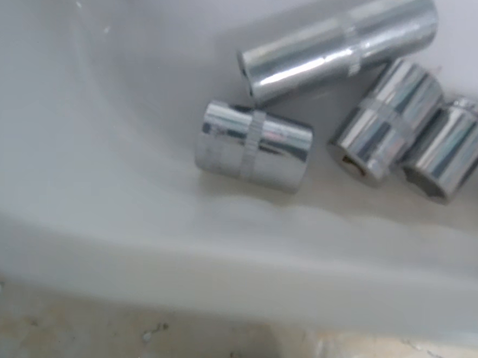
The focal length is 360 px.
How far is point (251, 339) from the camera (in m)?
0.098
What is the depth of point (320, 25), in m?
0.088
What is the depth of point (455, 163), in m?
0.089
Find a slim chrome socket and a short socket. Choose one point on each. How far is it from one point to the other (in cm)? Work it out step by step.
Slim chrome socket: at (381, 31), depth: about 8.8 cm
Short socket: at (254, 147), depth: about 8.7 cm
Difference in the image plane: about 4.0 cm
Depth difference = 8.8 - 8.7 = 0.1 cm
Total distance = sqrt(difference in the image plane^2 + depth difference^2) = sqrt(4.0^2 + 0.1^2) = 4.0 cm
